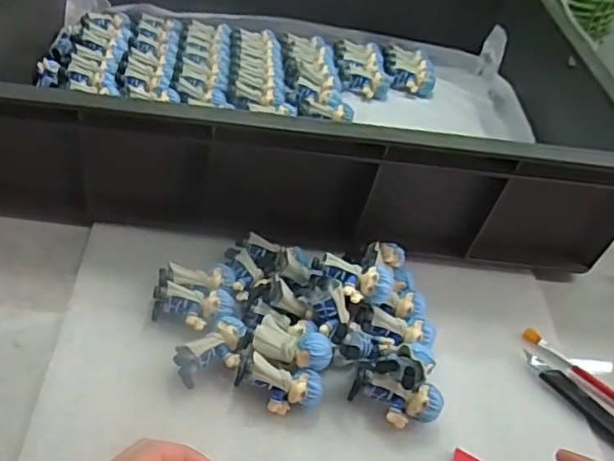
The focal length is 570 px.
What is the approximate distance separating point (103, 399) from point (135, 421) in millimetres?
29

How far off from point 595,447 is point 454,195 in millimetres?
224

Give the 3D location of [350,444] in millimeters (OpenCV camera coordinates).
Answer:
(30, 152, 398)

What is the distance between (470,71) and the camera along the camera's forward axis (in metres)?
0.861

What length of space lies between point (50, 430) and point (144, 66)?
45.8 centimetres

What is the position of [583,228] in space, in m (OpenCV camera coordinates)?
(0.239, 0.005, 0.574)

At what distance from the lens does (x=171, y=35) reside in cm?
74.8

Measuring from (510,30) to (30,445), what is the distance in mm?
741

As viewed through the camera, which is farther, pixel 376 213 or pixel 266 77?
pixel 266 77

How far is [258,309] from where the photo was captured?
0.435 m

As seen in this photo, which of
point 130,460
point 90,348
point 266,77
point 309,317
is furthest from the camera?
point 266,77

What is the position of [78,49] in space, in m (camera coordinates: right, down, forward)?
(-0.271, -0.208, 0.678)

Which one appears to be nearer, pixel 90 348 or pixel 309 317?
pixel 90 348

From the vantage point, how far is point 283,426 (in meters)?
0.394

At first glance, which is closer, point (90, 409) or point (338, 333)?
point (90, 409)

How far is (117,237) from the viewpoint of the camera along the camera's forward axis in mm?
500

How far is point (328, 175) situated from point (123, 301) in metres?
0.207

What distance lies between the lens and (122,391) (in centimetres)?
38.3

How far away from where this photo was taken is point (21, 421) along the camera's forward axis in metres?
0.344

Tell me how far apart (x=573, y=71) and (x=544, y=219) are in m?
0.193

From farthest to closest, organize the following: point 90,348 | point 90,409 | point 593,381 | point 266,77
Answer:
point 266,77
point 593,381
point 90,348
point 90,409

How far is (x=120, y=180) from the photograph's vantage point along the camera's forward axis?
47.6cm

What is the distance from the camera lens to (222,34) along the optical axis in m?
0.771
